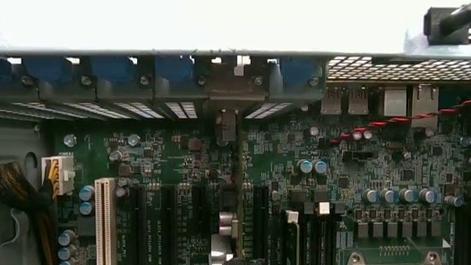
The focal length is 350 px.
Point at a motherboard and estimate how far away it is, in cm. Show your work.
Position in the image: (349, 217)
Edges: (58, 207), (458, 214)
Size in pixels = √((458 - 58)² + (214 - 207)²) = 400 px
Physical size ≈ 27.6 cm
Distance = focal length × physical size / size in pixels = 350 × 27.6 / 400 = 24.1 cm
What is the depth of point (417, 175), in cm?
24.4
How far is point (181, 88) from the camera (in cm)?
12.5
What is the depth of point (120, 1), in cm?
8.3
